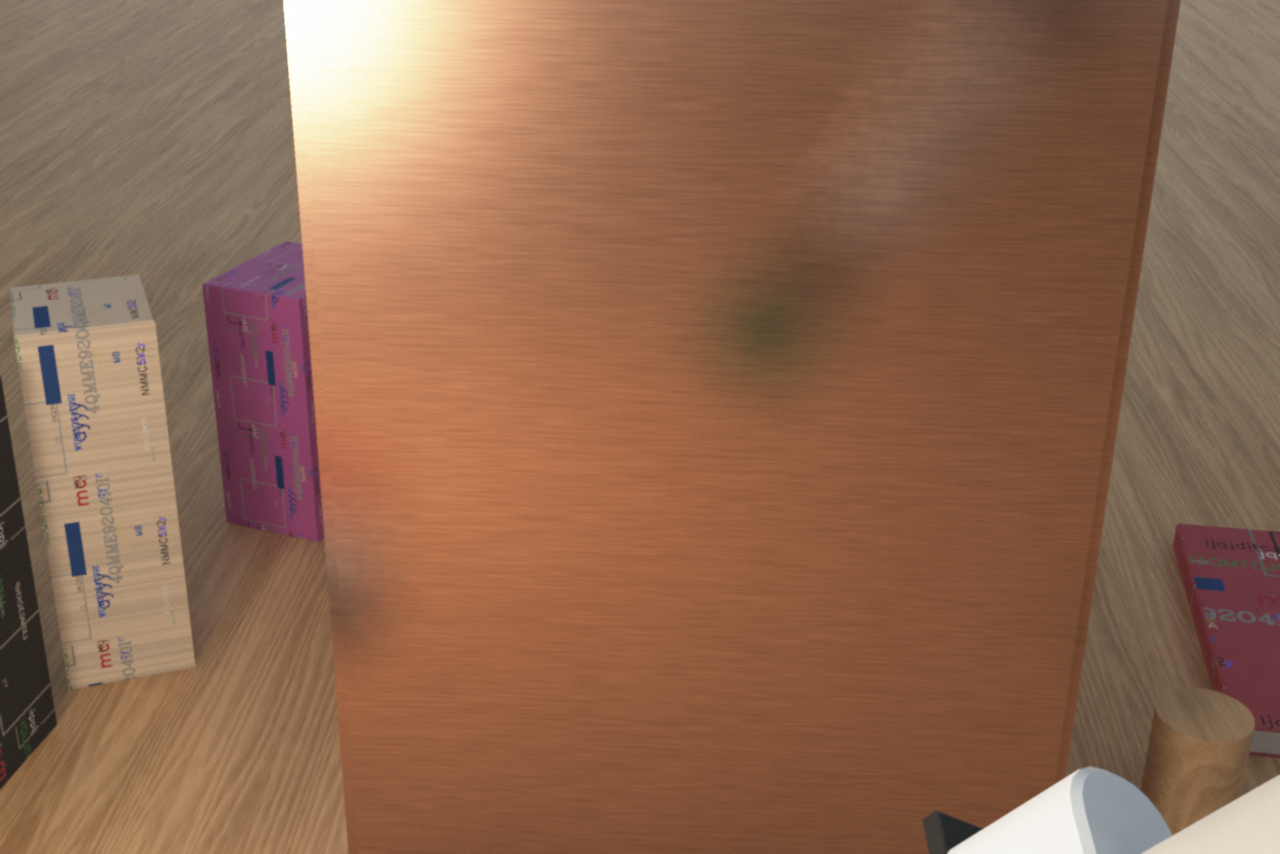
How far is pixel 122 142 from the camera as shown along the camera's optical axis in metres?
1.902

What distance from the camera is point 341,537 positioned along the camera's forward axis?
68.3 cm

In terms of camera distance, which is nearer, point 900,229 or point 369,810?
point 900,229

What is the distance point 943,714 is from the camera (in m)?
0.704

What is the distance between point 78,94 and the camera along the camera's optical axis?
6.926ft

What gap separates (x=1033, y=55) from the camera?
58.6cm

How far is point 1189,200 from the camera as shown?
1.747 metres

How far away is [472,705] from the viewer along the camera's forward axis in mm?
714

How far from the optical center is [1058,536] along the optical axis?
66.5 centimetres

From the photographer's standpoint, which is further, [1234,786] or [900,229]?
[1234,786]

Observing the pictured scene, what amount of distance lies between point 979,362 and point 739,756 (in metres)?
0.207

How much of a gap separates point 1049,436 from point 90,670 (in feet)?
1.738

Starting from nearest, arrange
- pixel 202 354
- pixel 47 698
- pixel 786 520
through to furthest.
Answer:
pixel 786 520 → pixel 47 698 → pixel 202 354

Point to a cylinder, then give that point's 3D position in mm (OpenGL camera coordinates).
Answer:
(1196,754), at (261, -153, -771)

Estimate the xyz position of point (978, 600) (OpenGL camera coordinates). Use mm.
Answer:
(140, -72, -680)

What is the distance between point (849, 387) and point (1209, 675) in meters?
0.387

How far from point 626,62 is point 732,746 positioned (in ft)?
0.985

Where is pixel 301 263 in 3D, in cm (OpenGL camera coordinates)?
(-21.2, 10.2, -102.8)
